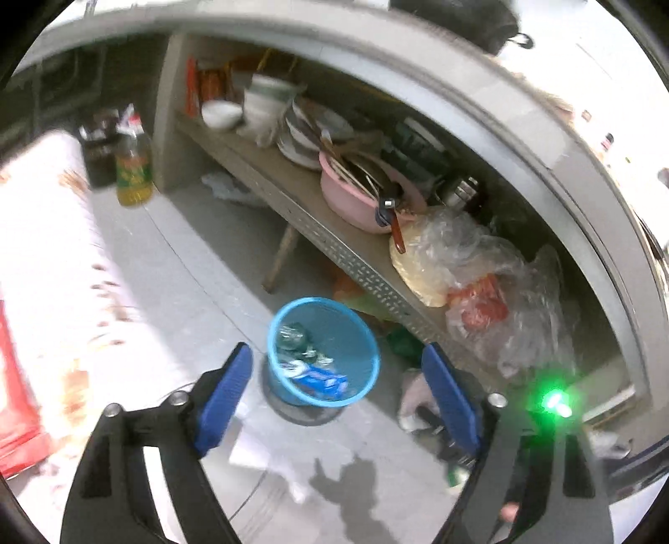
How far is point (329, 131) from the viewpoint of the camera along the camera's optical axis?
1.823ft

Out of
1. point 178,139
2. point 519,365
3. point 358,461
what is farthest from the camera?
point 178,139

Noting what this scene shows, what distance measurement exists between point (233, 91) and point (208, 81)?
12.7cm

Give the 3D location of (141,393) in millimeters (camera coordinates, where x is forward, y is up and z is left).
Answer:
(449, -274, 470)

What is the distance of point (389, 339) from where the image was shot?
86.4 centimetres

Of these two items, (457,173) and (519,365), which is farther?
(457,173)

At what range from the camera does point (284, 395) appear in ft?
1.905

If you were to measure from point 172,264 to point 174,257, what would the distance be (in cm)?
2.9

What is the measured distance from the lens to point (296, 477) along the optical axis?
50.3cm

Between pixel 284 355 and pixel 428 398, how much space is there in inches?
17.93

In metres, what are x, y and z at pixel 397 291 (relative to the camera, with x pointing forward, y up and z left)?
(0.499, -0.021, -0.124)

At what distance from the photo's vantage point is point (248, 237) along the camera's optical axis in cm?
89.4

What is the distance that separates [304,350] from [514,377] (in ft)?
1.652

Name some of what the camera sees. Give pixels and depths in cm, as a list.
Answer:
- blue basket (368,335): 57.8 cm

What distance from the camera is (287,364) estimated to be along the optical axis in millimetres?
537

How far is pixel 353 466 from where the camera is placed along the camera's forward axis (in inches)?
22.64

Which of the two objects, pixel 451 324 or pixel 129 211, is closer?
pixel 451 324

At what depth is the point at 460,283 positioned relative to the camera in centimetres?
44.0
